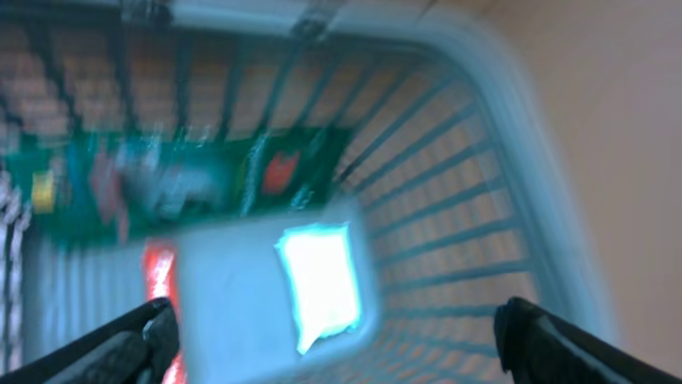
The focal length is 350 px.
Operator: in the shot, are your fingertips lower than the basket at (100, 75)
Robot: yes
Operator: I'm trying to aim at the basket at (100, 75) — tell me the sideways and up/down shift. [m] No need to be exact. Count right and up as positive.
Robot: (-0.15, 0.04)
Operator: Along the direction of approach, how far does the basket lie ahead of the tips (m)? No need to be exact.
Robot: 0.16
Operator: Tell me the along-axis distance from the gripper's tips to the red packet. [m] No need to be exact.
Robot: 0.22
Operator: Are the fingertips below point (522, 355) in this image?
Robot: no
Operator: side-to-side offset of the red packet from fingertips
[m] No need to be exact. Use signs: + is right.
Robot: -0.19
